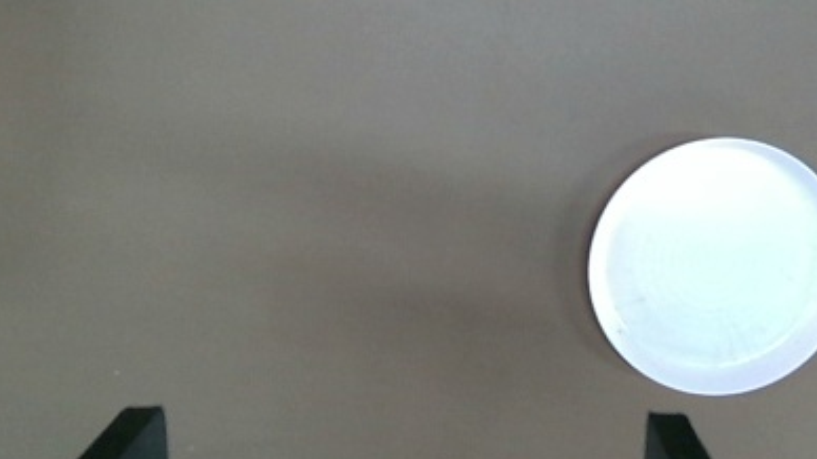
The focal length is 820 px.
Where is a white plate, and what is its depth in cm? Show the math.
Location: (723, 243)
Edges: (721, 140), (721, 394)
Size in the image = 394 - 140 = 254 px
Actual size ≈ 18.5 cm
Depth = focal length · actual size / size in the image = 820 · 18.5 / 254 = 59.7 cm
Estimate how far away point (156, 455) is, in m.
0.14
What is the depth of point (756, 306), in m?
0.59
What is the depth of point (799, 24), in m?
0.57
